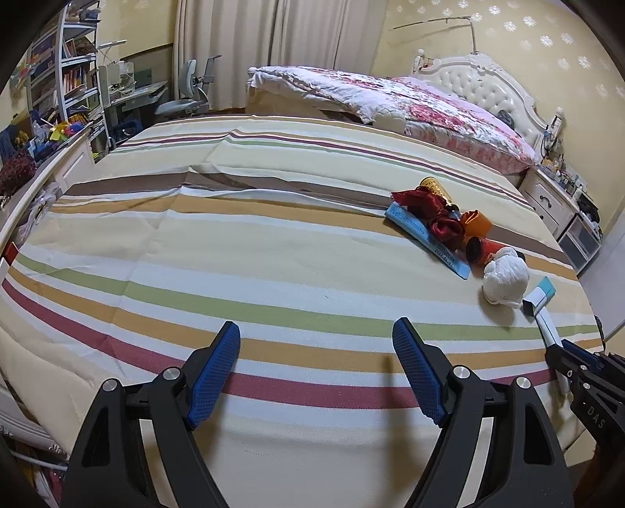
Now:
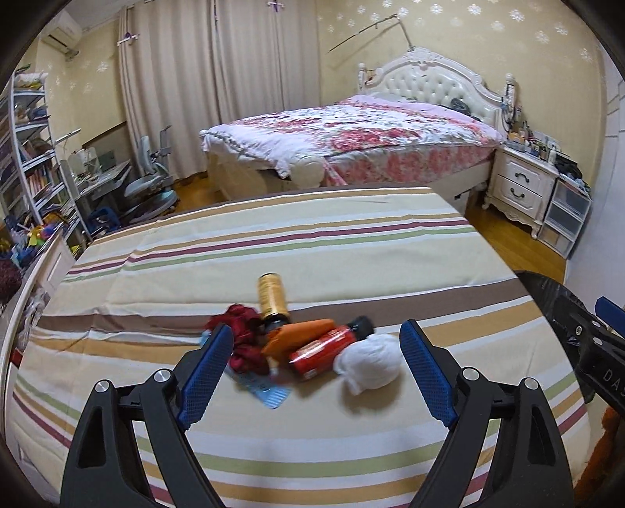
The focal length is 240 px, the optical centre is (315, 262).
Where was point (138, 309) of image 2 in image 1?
[272, 174]
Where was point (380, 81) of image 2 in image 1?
[435, 71]
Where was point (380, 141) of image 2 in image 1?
[445, 123]
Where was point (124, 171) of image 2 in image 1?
[161, 90]
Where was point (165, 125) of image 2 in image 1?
[214, 54]
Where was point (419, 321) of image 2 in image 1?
[523, 249]
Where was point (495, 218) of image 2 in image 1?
hidden
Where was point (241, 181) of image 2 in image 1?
hidden
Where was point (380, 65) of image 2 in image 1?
[439, 56]
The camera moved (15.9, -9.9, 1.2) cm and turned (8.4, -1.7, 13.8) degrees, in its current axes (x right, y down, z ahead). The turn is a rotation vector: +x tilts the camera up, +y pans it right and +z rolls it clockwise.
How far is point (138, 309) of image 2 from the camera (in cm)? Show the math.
Match in image 1: (272, 174)
Lens distortion: too large to triangulate
Depth ~ 22.7 cm
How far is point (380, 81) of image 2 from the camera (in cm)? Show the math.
Match in image 1: (435, 71)
Lens distortion: too large to triangulate
Depth ~ 210.2 cm
